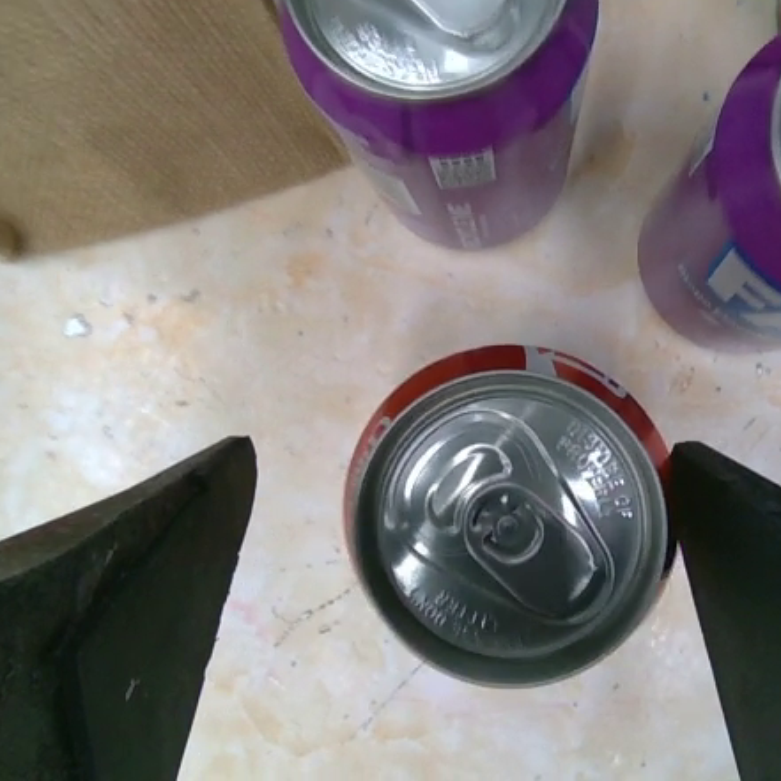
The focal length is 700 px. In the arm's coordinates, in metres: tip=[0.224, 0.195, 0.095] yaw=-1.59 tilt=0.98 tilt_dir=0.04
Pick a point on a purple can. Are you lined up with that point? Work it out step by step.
Purple can: at (440, 45)
Going straight down, the gripper lands at: (464, 455)
Error right in the picture ≈ -0.002 m
Error up in the picture ≈ 0.074 m
Picture right, in the arm's axes = (cos(yaw), sin(yaw)) = (cos(-1.59), sin(-1.59)) = (-0.019, -1.000)
Picture up, in the arm's axes = (-sin(yaw), cos(yaw)) = (1.000, -0.019)
Move = error right · picture right + error up · picture up = -0.002 · (-0.019, -1.000) + 0.074 · (1.000, -0.019) = (0.074, 0.001) m
New position = tip + move = (0.224, 0.195) + (0.074, 0.001) = (0.298, 0.196) m
Distance to move = √(0.074² + 0.001²) = 0.074 m
Lined up (within 0.02 m)? 0.074 ≥ 0.02, so no
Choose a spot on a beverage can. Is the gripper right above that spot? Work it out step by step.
Beverage can: at (510, 546)
Going straight down, the gripper lands at: (464, 455)
Error right in the picture ≈ 0.011 m
Error up in the picture ≈ -0.015 m
Picture right, in the arm's axes = (cos(yaw), sin(yaw)) = (cos(-1.59), sin(-1.59)) = (-0.019, -1.000)
Picture up, in the arm's axes = (-sin(yaw), cos(yaw)) = (1.000, -0.019)
Move = error right · picture right + error up · picture up = 0.011 · (-0.019, -1.000) + (-0.015) · (1.000, -0.019) = (-0.015, -0.011) m
New position = tip + move = (0.224, 0.195) + (-0.015, -0.011) = (0.209, 0.184) m
Distance to move = √((-0.015)² + (-0.011)²) = 0.019 m
Lined up (within 0.02 m)? 0.019 < 0.02, so yes
